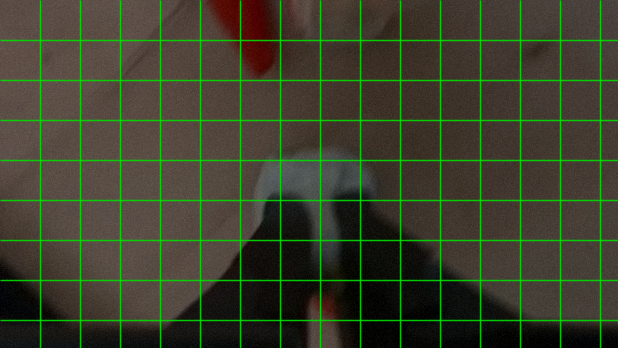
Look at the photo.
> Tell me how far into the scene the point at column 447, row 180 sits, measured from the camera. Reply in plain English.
It's 0.123 meters away.
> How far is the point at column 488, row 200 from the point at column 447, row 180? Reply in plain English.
~0.011 meters
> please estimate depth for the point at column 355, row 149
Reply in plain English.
The camera is 0.122 meters from the point at column 355, row 149.
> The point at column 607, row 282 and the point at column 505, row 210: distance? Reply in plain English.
Just about 0.030 meters.
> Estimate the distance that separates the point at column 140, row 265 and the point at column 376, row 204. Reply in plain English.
It's about 0.067 meters.
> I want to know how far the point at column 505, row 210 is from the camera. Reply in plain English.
I'd estimate 0.124 meters.
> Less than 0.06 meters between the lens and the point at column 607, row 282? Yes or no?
no
